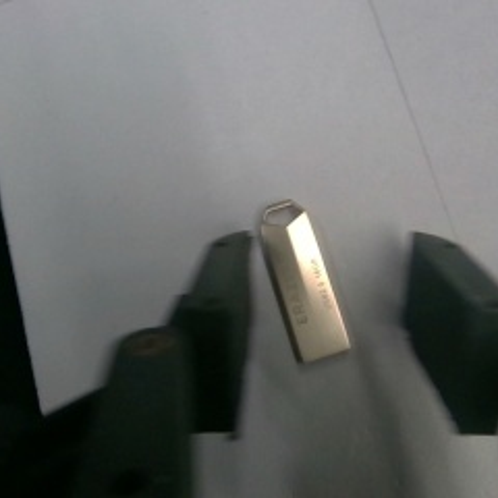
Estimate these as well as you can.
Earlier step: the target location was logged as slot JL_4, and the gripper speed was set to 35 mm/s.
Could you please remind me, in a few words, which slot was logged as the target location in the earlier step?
slot JL_4
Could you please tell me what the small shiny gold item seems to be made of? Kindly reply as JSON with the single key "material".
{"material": "metal"}
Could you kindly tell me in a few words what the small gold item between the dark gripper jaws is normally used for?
storing and transferring digital files
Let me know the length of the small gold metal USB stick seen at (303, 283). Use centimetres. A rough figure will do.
4 centimetres.
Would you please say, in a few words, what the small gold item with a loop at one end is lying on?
on a pale, paper-like surface
